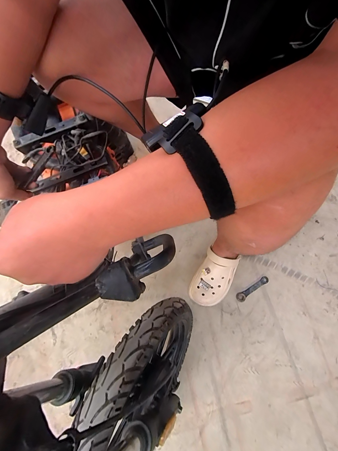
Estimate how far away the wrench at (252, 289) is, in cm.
67.9
